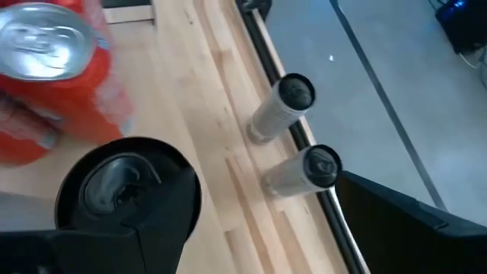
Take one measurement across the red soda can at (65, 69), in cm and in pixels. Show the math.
Physical span ≈ 6.5 cm
Edge pixels: (34, 111), (95, 30)
Apparent span = √((95 − 34)² + (111 − 30)²) = 101 px
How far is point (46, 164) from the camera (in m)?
0.228
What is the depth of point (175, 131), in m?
0.273
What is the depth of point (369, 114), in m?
1.683
